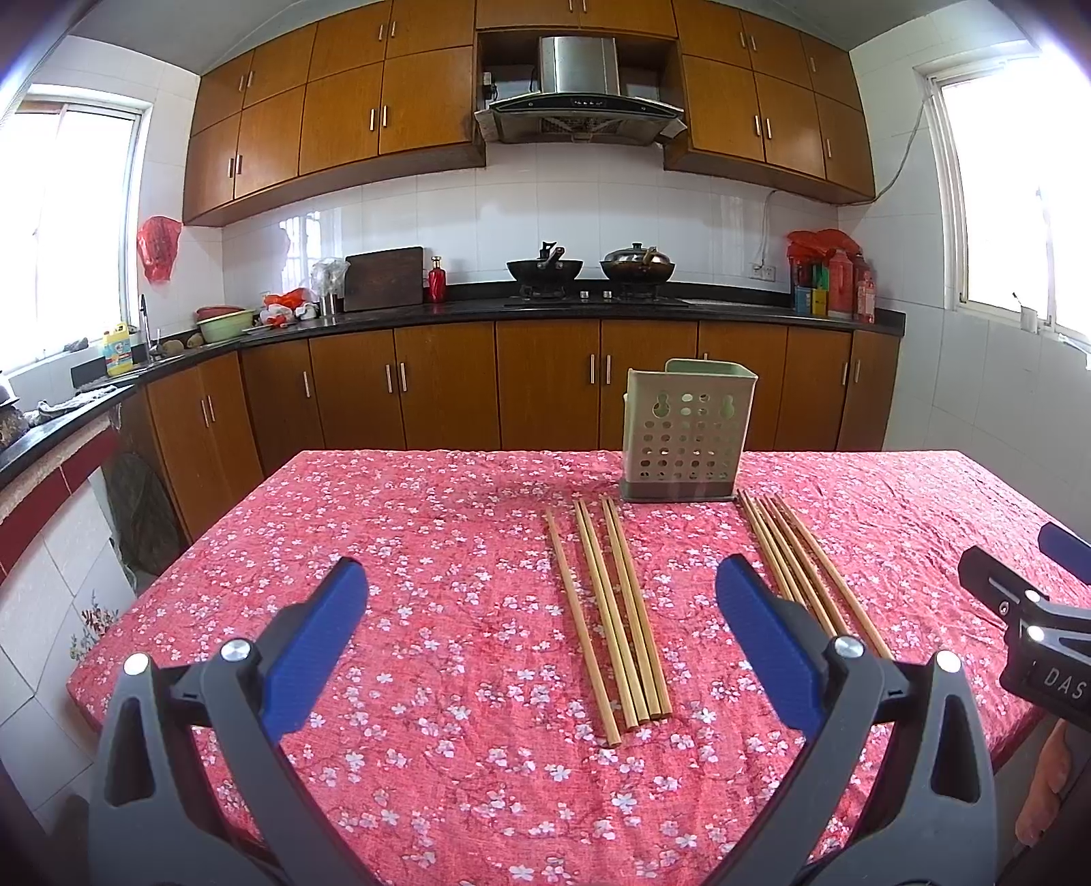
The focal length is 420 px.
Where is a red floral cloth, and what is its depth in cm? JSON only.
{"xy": [449, 749], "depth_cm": 18.0}
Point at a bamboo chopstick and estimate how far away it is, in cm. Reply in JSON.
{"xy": [562, 561], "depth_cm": 33.9}
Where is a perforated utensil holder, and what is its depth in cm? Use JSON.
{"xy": [687, 416], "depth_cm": 39.4}
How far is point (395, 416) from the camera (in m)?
1.541
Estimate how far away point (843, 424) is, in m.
1.591
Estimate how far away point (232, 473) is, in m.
1.379
